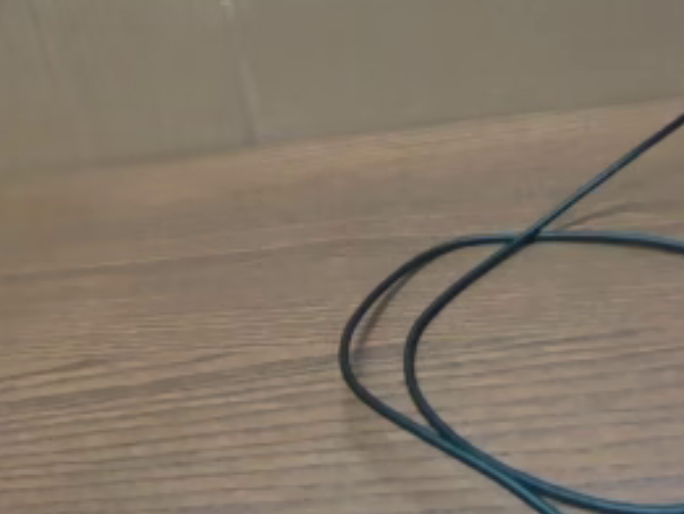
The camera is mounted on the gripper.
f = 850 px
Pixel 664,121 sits 22.2 inches from the camera.
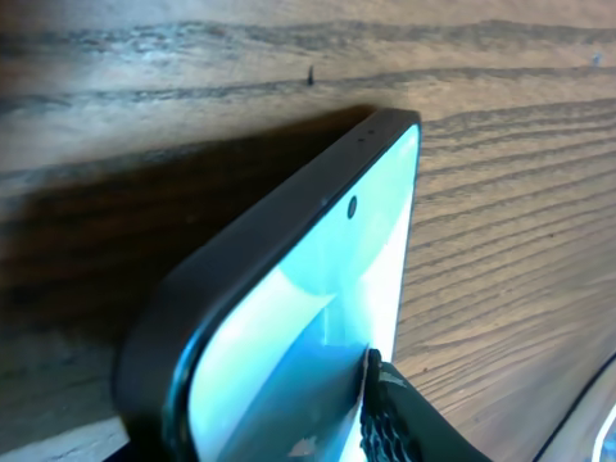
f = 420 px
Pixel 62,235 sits 2.4 inches from the camera.
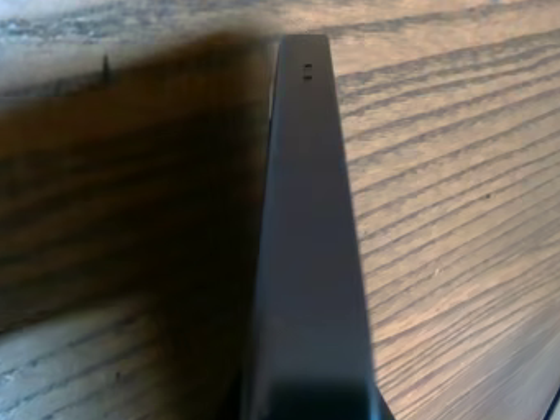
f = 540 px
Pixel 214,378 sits 4.9 inches from the camera.
